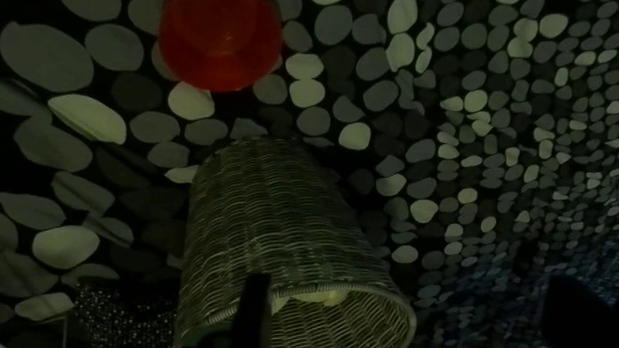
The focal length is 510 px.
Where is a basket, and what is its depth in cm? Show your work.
Position in the image: (270, 225)
Edge pixels: (185, 248), (386, 270)
Size in pixels = √((386 − 185)² + (270 − 248)²) = 202 px
Actual size ≈ 23.6 cm
Depth = focal length × actual size ÷ size in pixels = 510 × 23.6 ÷ 202 = 59.6 cm
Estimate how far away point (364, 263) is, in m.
0.537
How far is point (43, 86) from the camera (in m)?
0.542
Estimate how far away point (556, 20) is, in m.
0.566
